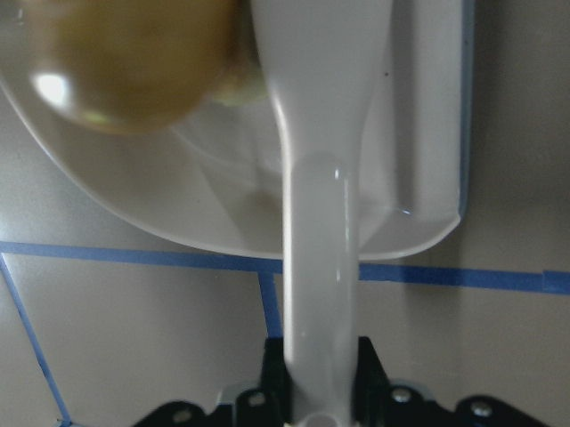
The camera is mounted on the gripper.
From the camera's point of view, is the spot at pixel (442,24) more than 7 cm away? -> yes
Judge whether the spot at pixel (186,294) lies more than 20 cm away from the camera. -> yes
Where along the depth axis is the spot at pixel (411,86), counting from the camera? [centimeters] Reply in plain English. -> Its depth is about 17.1 cm.
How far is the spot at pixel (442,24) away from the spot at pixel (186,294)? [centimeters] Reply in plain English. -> They're about 21.4 cm apart.
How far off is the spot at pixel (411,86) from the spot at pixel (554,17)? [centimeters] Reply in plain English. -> Roughly 5.4 cm.
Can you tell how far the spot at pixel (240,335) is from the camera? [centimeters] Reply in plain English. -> I'd estimate 26.9 cm.
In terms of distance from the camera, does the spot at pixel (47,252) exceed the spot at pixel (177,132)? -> yes
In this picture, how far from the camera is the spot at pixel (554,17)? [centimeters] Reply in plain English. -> Approximately 14.7 cm.
